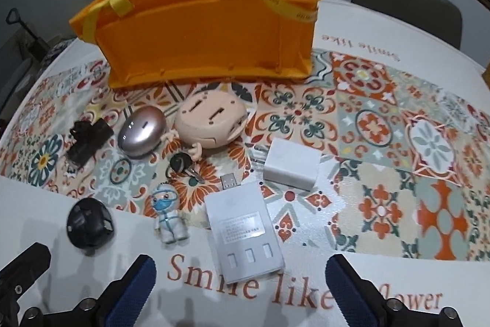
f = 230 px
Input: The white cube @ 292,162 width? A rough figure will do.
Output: Approx. 5cm
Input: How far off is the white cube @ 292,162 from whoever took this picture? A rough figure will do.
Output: Approx. 19cm
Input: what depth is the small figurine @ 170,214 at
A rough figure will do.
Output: Approx. 19cm
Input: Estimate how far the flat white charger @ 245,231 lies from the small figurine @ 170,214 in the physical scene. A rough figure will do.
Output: Approx. 6cm
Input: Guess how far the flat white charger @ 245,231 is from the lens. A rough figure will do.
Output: Approx. 18cm
